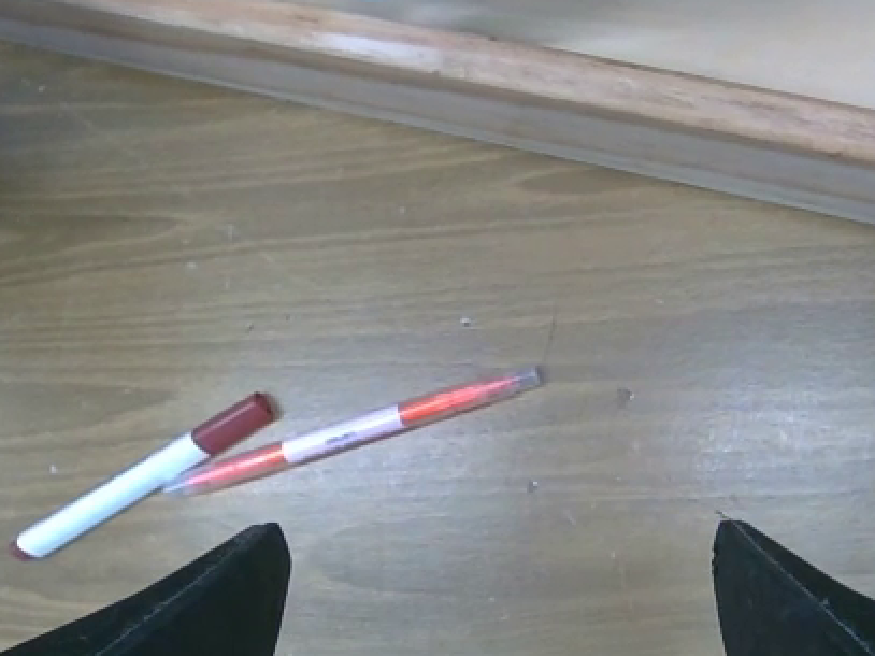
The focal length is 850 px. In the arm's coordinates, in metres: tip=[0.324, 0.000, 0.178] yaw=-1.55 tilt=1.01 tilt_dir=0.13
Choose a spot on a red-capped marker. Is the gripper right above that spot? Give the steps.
Red-capped marker: pixel (246, 418)
Spot straight below the gripper: (596, 542)
Error right in the image ≈ -0.136 m
Error up in the image ≈ 0.050 m
Image right, in the arm's axes = (cos(yaw), sin(yaw)) = (cos(-1.55), sin(-1.55)) = (0.021, -1.000)
Image up, in the arm's axes = (-sin(yaw), cos(yaw)) = (1.000, 0.021)
Move = error right · image right + error up · image up = -0.136 · (0.021, -1.000) + 0.050 · (1.000, 0.021) = (0.047, 0.137) m
Target = tip + move = (0.324, 0.000) + (0.047, 0.137) = (0.371, 0.137) m
Length of the move = √(0.047² + 0.137²) = 0.145 m
Lined up (within 0.02 m)? 0.145 ≥ 0.02, so no
